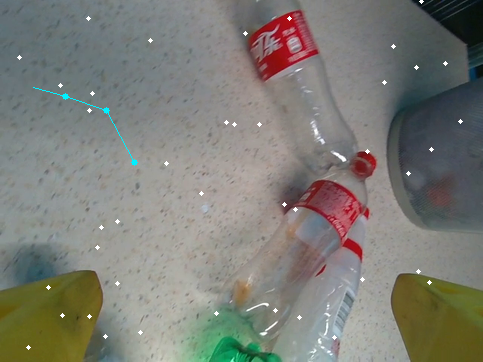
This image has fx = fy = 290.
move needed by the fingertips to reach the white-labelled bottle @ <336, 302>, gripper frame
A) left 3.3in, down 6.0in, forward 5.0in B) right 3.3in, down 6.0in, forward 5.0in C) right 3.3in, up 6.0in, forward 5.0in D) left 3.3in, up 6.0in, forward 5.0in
B
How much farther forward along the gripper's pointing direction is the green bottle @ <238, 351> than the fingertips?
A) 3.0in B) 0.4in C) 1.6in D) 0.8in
A
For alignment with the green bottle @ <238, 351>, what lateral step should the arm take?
left 0.2in
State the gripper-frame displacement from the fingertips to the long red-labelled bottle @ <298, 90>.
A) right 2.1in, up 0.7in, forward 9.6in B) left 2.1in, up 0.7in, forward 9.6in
A
